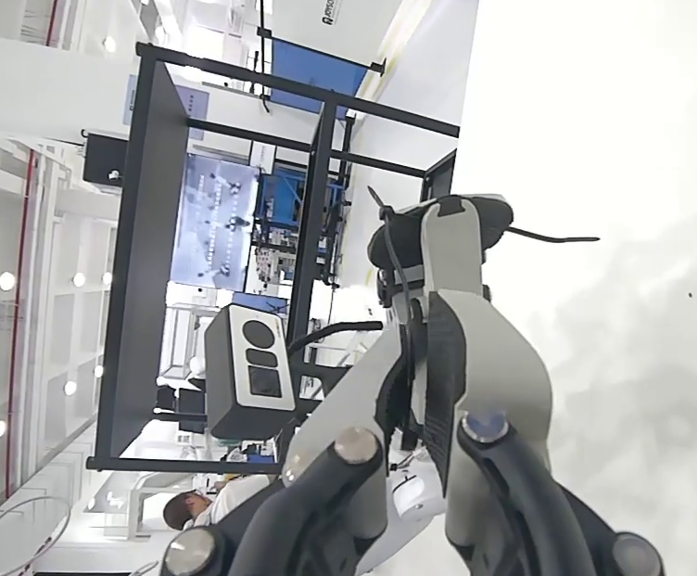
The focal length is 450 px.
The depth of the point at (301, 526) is 7.1 cm.
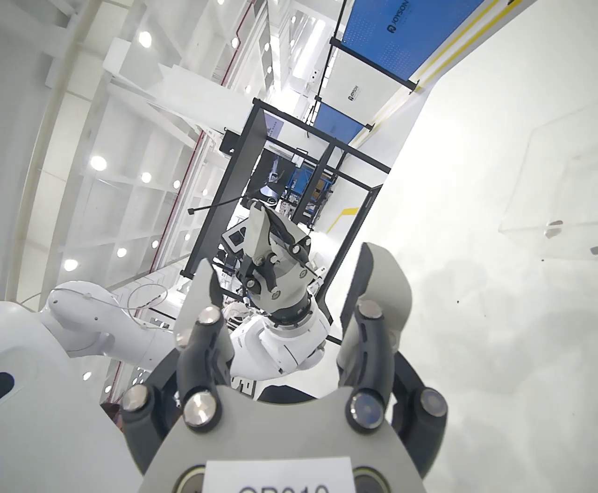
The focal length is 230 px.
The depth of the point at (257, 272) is 21.2 cm.
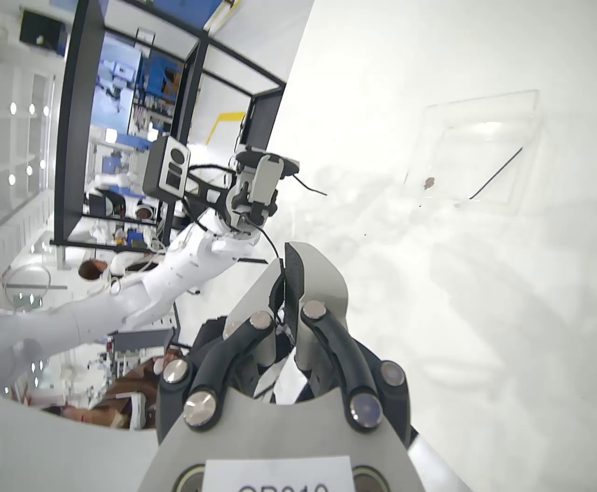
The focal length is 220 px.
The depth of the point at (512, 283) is 18.7 cm.
